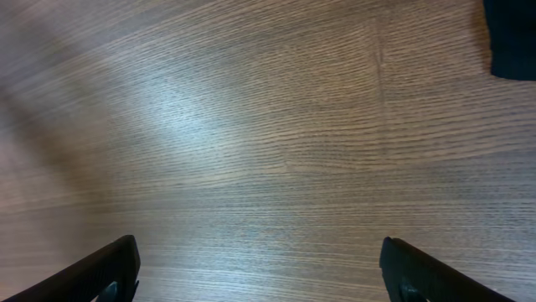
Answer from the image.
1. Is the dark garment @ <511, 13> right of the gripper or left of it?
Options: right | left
right
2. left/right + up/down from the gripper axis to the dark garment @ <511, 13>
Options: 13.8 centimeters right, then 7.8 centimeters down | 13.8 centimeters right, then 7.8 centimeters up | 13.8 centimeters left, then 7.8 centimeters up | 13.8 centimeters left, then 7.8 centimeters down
13.8 centimeters right, then 7.8 centimeters up
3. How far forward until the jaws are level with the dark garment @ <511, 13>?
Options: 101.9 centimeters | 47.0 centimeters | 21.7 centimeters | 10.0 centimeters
10.0 centimeters
